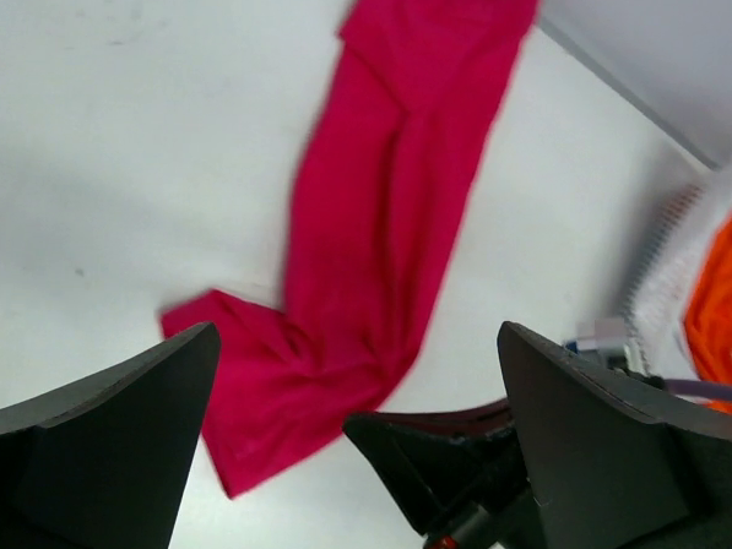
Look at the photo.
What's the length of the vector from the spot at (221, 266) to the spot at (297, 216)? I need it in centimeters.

about 7.9 centimeters

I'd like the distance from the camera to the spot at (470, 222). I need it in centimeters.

about 52.4 centimeters

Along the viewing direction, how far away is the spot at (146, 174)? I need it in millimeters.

about 374 millimeters

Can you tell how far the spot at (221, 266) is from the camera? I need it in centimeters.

about 40.1 centimeters

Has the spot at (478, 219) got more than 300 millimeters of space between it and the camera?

yes

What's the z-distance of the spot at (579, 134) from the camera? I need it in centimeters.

about 60.4 centimeters

